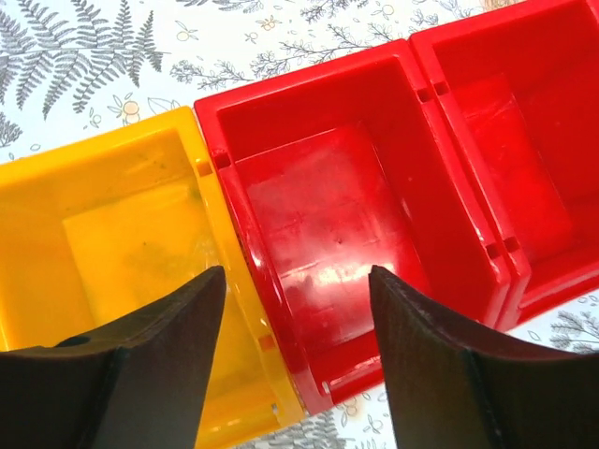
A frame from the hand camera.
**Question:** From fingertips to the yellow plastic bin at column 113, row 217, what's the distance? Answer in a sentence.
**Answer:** From the end effector fingertips to the yellow plastic bin at column 113, row 217 it is 15.9 cm.

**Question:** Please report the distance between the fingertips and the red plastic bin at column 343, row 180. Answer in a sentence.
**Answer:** From the end effector fingertips to the red plastic bin at column 343, row 180 it is 13.0 cm.

